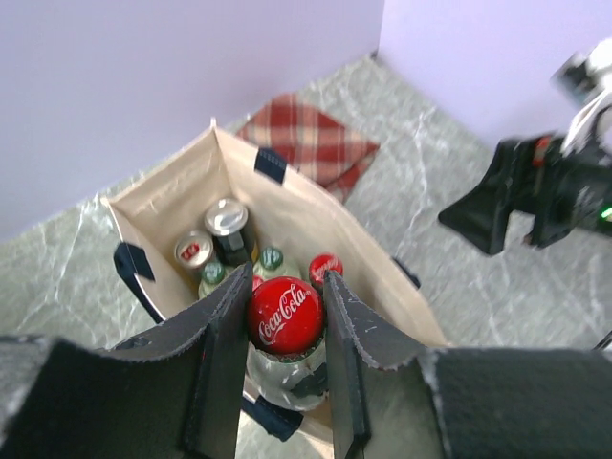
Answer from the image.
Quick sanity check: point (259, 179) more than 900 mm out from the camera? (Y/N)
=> N
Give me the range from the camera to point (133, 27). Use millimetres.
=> roughly 526 mm
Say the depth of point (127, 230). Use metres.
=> roughly 0.359 m
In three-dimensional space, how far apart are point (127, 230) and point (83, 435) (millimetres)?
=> roughly 364 mm
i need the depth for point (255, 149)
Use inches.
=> roughly 15.4 in
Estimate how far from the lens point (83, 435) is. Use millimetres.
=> roughly 29 mm
